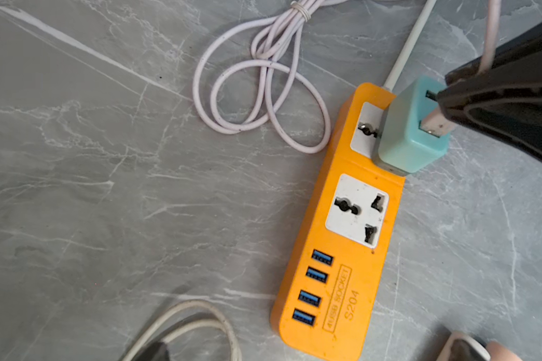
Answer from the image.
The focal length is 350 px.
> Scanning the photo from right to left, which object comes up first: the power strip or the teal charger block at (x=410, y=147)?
The teal charger block
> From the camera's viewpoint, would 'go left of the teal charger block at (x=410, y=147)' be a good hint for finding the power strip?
Yes
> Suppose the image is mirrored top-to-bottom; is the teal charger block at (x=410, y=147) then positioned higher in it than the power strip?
No
